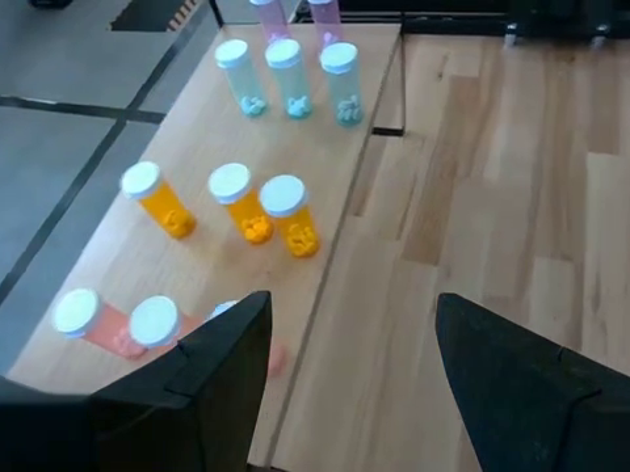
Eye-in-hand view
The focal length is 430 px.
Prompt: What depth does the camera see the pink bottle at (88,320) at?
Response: The depth is 23.0 centimetres.

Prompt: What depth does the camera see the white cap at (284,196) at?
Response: The depth is 25.0 centimetres.

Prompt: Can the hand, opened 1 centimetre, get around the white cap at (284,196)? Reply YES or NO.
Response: NO

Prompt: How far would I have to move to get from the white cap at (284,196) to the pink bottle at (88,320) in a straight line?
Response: That's roughly 12.8 centimetres.

